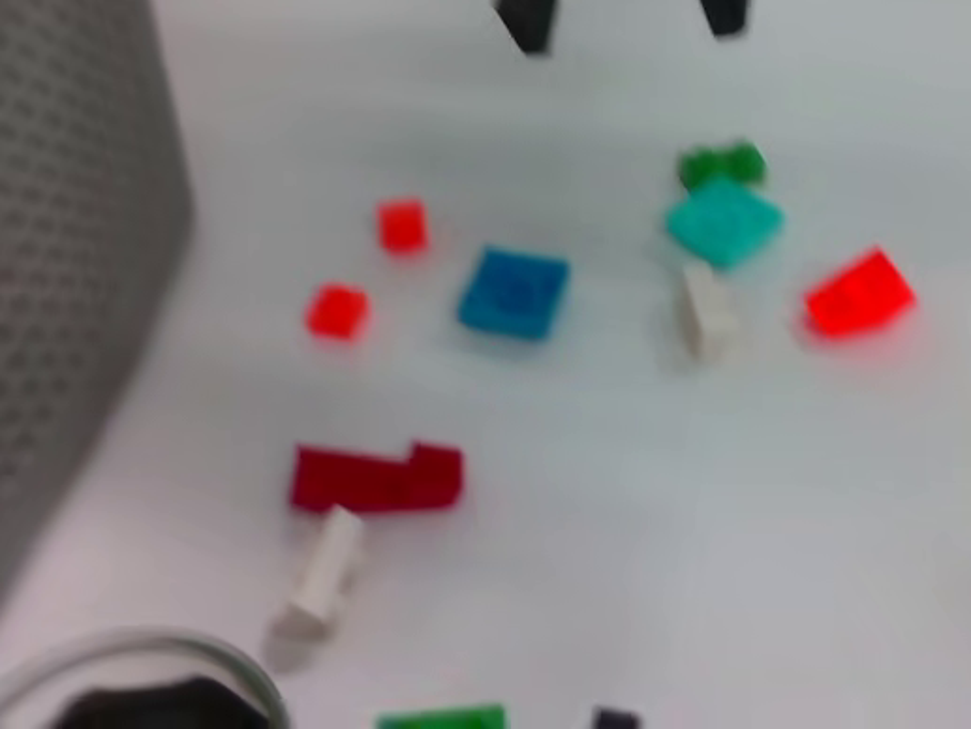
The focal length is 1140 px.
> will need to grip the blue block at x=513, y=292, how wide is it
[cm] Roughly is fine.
~3 cm.
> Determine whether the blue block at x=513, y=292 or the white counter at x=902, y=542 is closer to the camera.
The white counter.
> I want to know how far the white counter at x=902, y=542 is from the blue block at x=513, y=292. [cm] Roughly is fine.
~15 cm.
